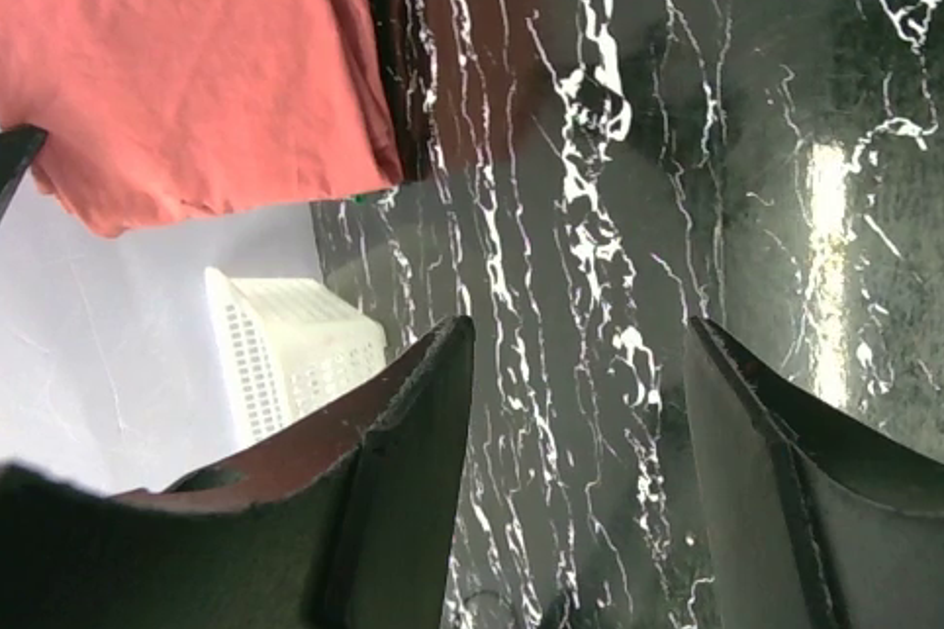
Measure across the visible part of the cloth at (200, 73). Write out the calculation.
Real size ≈ 25.4 cm
Opposite edges: (34, 123), (372, 22)
Size in pixels = √((372 − 34)² + (123 − 22)²) = 353 px
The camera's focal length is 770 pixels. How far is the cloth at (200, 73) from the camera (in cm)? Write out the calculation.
Distance = focal length × real size / size in pixels = 770 × 25.4 / 353 = 55.4 cm
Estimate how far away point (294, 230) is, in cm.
84.3
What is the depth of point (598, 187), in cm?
37.6
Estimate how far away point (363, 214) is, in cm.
67.0
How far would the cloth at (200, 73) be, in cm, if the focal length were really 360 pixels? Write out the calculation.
Distance = focal length × real size / size in pixels = 360 × 25.4 / 353 = 25.9 cm
